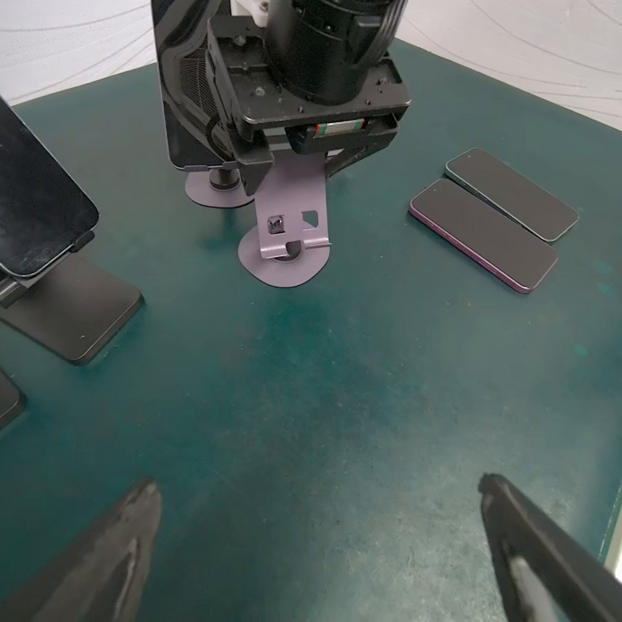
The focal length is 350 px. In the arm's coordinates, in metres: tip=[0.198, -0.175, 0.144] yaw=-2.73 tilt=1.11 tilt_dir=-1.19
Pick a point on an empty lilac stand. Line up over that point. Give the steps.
Empty lilac stand: at (290, 216)
Spot straight below the gripper: (299, 544)
Offset right in the picture ≈ -0.015 m
Offset up in the picture ≈ 0.196 m
Picture right, in the arm's axes = (cos(yaw), sin(yaw)) = (cos(-2.73), sin(-2.73)) = (-0.916, -0.400)
Picture up, in the arm's axes = (-sin(yaw), cos(yaw)) = (0.400, -0.916)
Move = offset right * picture right + offset up * picture up = -0.015 * (-0.916, -0.400) + 0.196 * (0.400, -0.916) = (0.092, -0.174) m
Target = tip + move = (0.198, -0.175) + (0.092, -0.174) = (0.290, -0.349) m
Length of the move = sqrt(0.092^2 + (-0.174)^2) = 0.197 m
Lined up before the move (within 0.02 m)? 0.197 >= 0.02, so no
